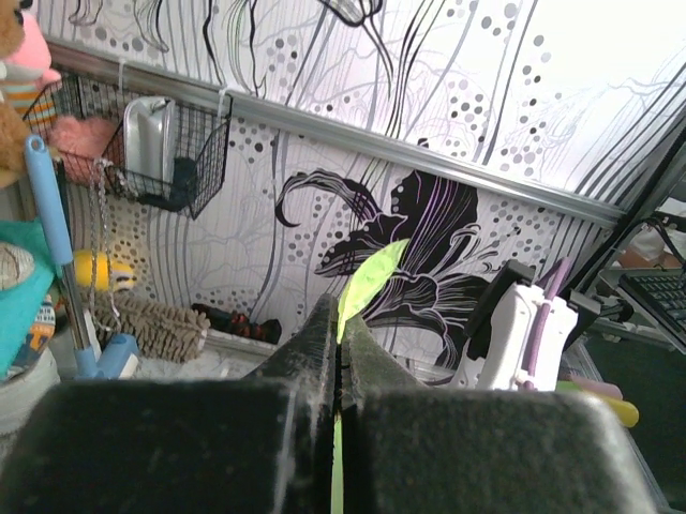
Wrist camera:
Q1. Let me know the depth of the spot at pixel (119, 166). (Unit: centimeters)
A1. Somewhere near 59.3 cm.

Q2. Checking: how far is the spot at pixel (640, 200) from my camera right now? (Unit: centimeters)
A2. Maybe 66.0 cm.

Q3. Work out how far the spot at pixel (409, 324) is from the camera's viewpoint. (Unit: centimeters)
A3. The depth is 88.8 cm.

